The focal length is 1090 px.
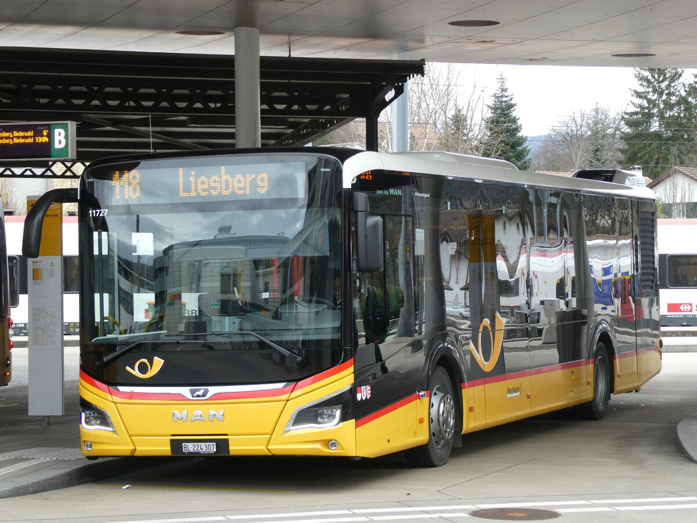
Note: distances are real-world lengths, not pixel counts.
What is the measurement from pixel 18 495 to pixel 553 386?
262 inches

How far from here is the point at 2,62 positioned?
18.7 m

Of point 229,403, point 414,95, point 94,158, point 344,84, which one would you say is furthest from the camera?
point 414,95

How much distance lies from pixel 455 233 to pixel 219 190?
273cm

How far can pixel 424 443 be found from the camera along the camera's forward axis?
10156mm

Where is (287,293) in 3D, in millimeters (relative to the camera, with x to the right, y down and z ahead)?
(-502, 264, 8961)

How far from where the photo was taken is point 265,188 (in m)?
9.21

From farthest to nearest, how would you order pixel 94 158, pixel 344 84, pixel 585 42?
pixel 94 158 > pixel 344 84 > pixel 585 42

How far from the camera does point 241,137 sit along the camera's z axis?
53.1 feet

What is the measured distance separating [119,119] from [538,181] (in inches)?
617

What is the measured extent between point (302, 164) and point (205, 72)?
1155 centimetres

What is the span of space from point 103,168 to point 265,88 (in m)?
12.3

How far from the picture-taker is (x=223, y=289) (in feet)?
29.8

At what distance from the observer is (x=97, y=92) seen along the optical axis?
2158 centimetres

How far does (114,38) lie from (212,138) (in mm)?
13002

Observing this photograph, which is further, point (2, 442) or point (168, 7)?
point (168, 7)

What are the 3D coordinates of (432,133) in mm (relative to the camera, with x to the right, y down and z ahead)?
(4285, -6539, 55812)

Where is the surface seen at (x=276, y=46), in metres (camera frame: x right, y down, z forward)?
(-1.25, -3.74, 18.98)

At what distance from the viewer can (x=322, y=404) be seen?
8906 mm

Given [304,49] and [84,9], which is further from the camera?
[304,49]

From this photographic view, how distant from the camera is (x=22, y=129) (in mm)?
12641

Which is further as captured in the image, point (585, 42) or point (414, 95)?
point (414, 95)

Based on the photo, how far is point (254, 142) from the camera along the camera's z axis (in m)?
16.2
